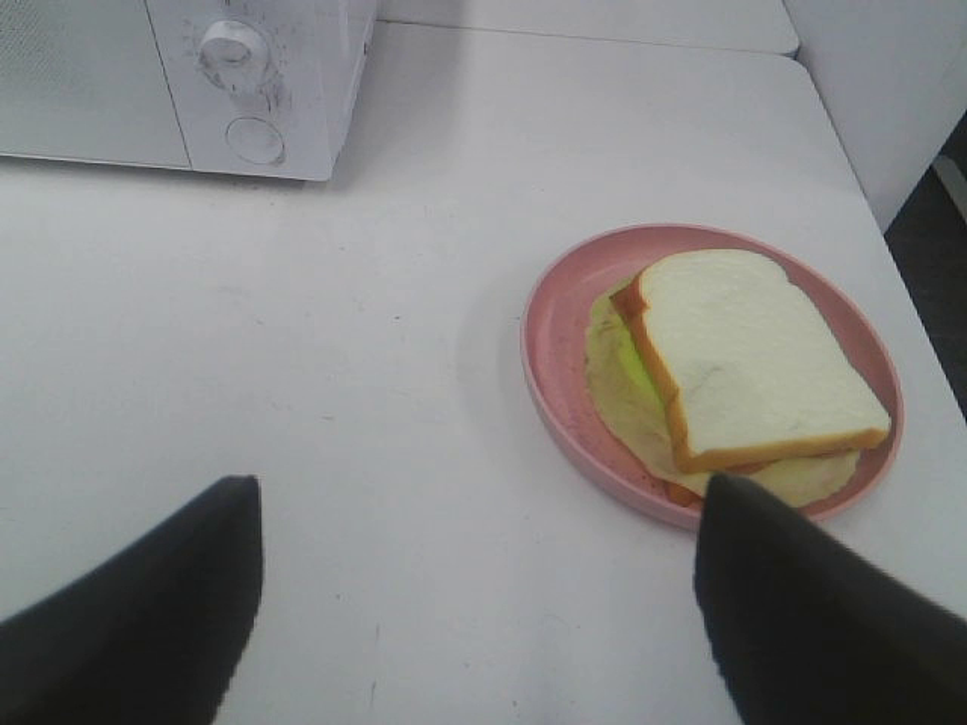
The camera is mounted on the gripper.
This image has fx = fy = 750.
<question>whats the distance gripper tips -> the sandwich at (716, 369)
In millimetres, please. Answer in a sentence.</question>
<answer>The distance from the fingertips to the sandwich at (716, 369) is 292 millimetres.</answer>
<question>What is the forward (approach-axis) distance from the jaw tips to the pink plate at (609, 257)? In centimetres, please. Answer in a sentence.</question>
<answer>Along the tool axis, the pink plate at (609, 257) sits beyond the tool tip by 36.2 centimetres.</answer>
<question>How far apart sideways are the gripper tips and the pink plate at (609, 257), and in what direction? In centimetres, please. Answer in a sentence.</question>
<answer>In the left-right direction, the pink plate at (609, 257) is displaced from the claw by 8.8 centimetres to the right.</answer>
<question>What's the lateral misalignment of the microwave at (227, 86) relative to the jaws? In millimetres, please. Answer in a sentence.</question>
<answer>I need to move sideways to line up with the microwave at (227, 86), and the move is 140 millimetres to the left.</answer>
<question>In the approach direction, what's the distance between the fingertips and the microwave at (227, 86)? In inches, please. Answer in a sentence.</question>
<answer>In the pointing direction, the distance still to close between the jaws and the microwave at (227, 86) is 14.3 inches.</answer>
